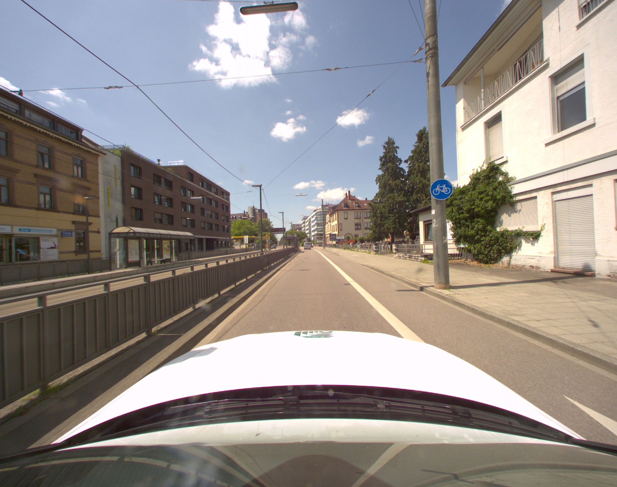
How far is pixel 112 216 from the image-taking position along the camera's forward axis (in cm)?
2850

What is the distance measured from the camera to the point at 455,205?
12.2 meters

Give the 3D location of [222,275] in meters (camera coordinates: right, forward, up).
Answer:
(-2.51, 6.94, -0.92)

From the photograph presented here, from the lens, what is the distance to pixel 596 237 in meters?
6.87

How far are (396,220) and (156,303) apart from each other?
31.1 m

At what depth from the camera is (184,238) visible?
2259 cm

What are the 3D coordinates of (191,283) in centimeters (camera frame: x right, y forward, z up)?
(-249, 507, -84)

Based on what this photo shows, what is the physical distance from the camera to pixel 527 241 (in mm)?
9093

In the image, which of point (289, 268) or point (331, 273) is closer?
point (331, 273)

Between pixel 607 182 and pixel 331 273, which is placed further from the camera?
pixel 331 273

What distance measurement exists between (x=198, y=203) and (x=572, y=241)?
53860mm

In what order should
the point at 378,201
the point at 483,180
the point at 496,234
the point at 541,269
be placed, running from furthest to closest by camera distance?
1. the point at 378,201
2. the point at 483,180
3. the point at 496,234
4. the point at 541,269

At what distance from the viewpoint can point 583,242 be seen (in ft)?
23.9

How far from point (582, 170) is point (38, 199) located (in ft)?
114

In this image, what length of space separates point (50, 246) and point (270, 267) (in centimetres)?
2242

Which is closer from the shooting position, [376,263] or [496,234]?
[496,234]

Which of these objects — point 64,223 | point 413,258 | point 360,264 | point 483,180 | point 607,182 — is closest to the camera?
point 607,182

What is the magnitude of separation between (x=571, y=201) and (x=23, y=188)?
34.5 m

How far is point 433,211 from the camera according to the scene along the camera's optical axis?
1605 cm

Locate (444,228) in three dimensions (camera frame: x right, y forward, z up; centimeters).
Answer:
(850, 1472, 92)

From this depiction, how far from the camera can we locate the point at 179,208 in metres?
42.8

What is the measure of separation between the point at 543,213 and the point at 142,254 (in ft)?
81.4

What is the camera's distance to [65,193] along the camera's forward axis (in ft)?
75.6
